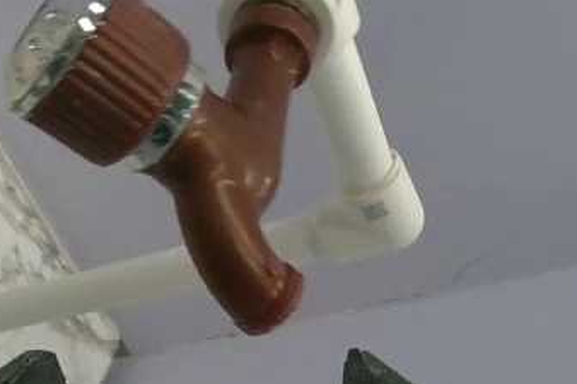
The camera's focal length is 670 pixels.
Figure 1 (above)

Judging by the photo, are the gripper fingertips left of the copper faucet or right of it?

right

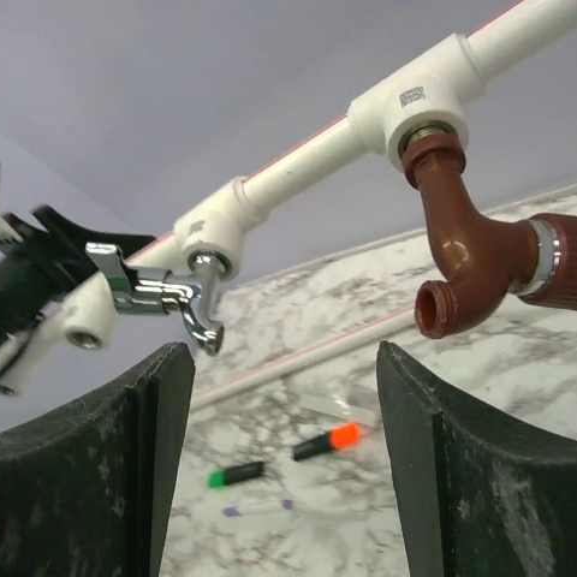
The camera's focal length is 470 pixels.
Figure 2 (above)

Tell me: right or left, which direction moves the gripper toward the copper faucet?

right

